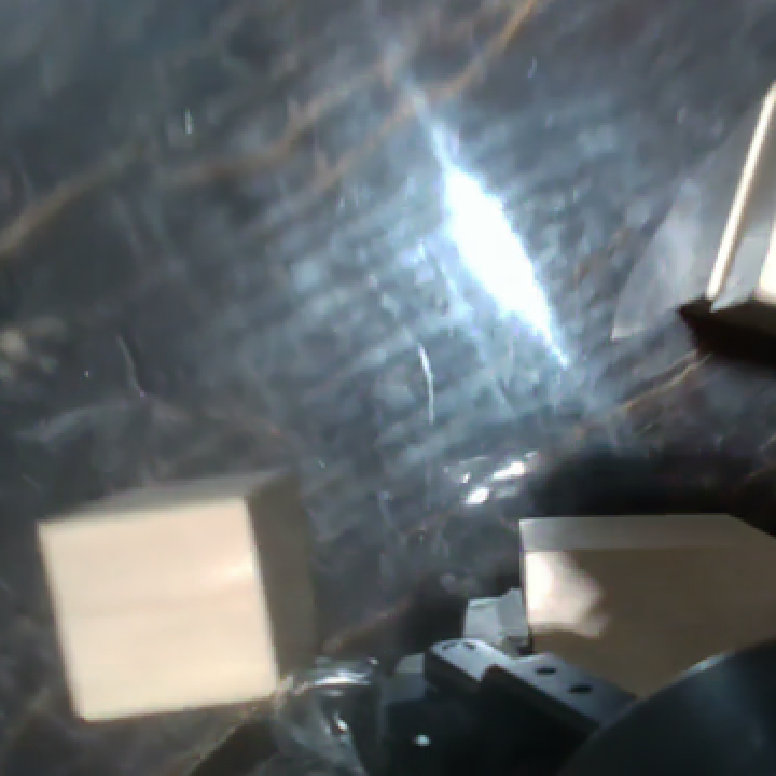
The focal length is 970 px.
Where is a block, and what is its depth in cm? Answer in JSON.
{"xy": [173, 561], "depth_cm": 23.1}
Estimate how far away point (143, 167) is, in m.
0.28
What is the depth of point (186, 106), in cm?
27.5
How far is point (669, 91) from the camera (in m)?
0.27
